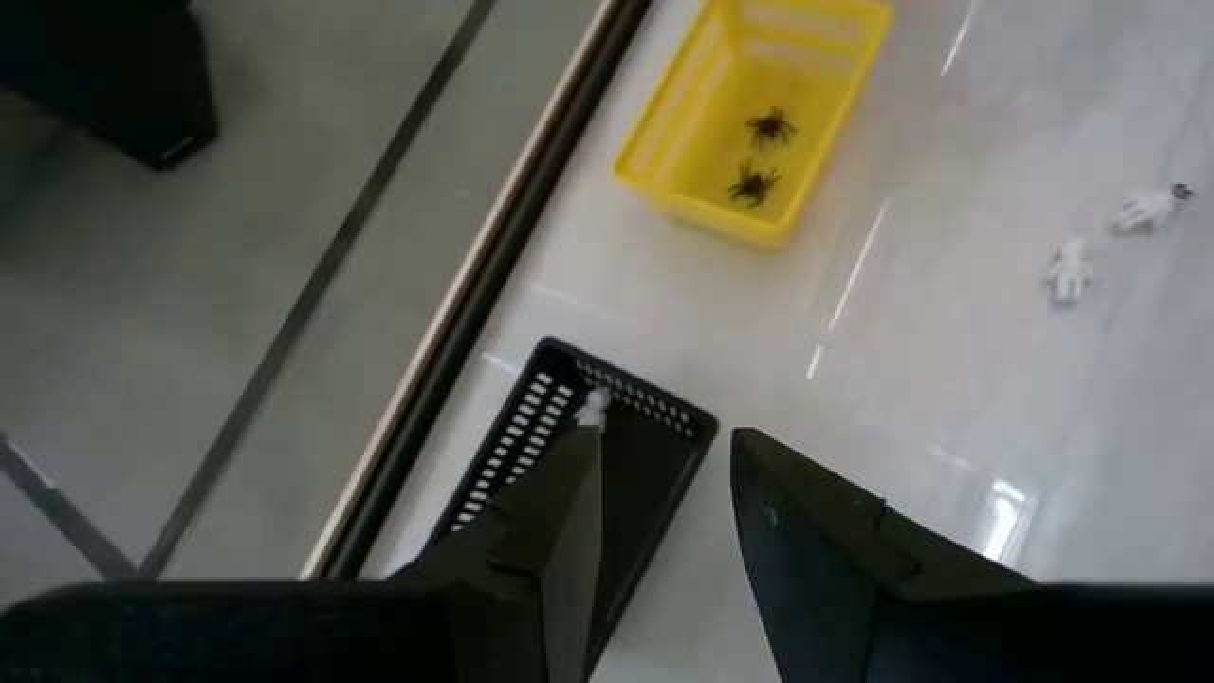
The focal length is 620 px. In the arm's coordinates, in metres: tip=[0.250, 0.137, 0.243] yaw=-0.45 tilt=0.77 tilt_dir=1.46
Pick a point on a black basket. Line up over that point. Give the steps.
Black basket: pixel (636, 456)
Spot straight below the gripper: (775, 540)
Error right in the picture ≈ -0.074 m
Error up in the picture ≈ 0.049 m
Picture right, in the arm's axes = (cos(yaw), sin(yaw)) = (cos(-0.45), sin(-0.45)) = (0.900, -0.435)
Picture up, in the arm's axes = (-sin(yaw), cos(yaw)) = (0.435, 0.900)
Move = error right × picture right + error up × picture up = -0.074 × (0.900, -0.435) + 0.049 × (0.435, 0.900) = (-0.045, 0.076) m
Goal = tip + move = (0.250, 0.137) + (-0.045, 0.076) = (0.205, 0.213) m
Distance to move = √((-0.045)² + 0.076²) = 0.088 m
Lined up to begin with (within 0.02 m)? 0.088 ≥ 0.02, so no
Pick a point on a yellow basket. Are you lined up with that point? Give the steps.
Yellow basket: pixel (750, 114)
Spot straight below the gripper: (775, 540)
Error right in the picture ≈ 0.012 m (measured parallel to the ground, though from here the point appears left of the landing spot)
Error up in the picture ≈ 0.268 m
Picture right, in the arm's axes = (cos(yaw), sin(yaw)) = (cos(-0.45), sin(-0.45)) = (0.900, -0.435)
Picture up, in the arm's axes = (-sin(yaw), cos(yaw)) = (0.435, 0.900)
Move = error right × picture right + error up × picture up = 0.012 × (0.900, -0.435) + 0.268 × (0.435, 0.900) = (0.127, 0.236) m
Goal = tip + move = (0.250, 0.137) + (0.127, 0.236) = (0.377, 0.373) m
Distance to move = √(0.127² + 0.236²) = 0.268 m
Lined up (within 0.02 m)? 0.268 ≥ 0.02, so no
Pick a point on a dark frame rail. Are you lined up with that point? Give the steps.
Dark frame rail: pixel (515, 249)
Spot straight below the gripper: (775, 540)
Error right in the picture ≈ -0.159 m
Error up in the picture ≈ 0.200 m
Picture right, in the arm's axes = (cos(yaw), sin(yaw)) = (cos(-0.45), sin(-0.45)) = (0.900, -0.435)
Picture up, in the arm's axes = (-sin(yaw), cos(yaw)) = (0.435, 0.900)
Move = error right × picture right + error up × picture up = -0.159 × (0.900, -0.435) + 0.200 × (0.435, 0.900) = (-0.056, 0.249) m
Goal = tip + move = (0.250, 0.137) + (-0.056, 0.249) = (0.194, 0.386) m
Distance to move = √((-0.056)² + 0.249²) = 0.255 m
Lined up (within 0.02 m)? 0.255 ≥ 0.02, so no
